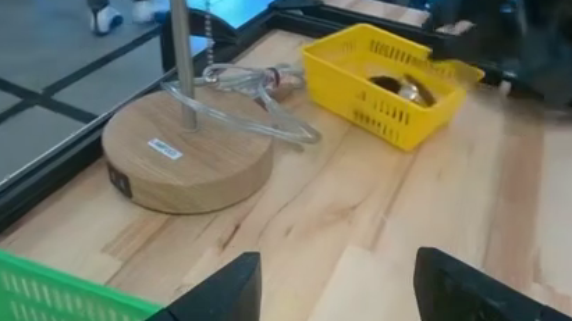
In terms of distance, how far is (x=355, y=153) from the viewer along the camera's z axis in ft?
1.390

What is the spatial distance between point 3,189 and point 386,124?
0.323 meters

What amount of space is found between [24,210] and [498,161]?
41.1cm

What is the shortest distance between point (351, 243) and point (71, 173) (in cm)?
23.5

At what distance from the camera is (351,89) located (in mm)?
438

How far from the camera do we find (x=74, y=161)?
37.7 centimetres

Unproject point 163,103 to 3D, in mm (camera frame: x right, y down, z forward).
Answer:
(-108, -50, 406)

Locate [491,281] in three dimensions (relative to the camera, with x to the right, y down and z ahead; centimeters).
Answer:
(4.0, 2.3, 8.4)

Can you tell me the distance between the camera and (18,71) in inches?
89.26

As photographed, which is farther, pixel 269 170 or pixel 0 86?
pixel 0 86

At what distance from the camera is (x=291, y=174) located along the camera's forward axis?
0.395 m

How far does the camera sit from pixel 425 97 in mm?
474

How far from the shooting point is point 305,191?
1.246ft

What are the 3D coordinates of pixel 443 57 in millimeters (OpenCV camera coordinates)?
(134, -88, 385)

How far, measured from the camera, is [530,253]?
0.335 metres

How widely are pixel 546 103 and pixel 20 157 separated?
5.917 ft

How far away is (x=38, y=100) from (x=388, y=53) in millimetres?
1991

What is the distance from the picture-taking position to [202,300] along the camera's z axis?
76 mm

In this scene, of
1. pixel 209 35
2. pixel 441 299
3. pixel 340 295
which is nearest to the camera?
pixel 441 299

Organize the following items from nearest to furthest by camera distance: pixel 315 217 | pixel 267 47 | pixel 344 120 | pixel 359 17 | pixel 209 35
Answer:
pixel 315 217 < pixel 344 120 < pixel 209 35 < pixel 267 47 < pixel 359 17

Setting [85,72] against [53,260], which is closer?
[53,260]

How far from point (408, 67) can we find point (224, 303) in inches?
18.51

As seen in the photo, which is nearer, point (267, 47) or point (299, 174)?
point (299, 174)
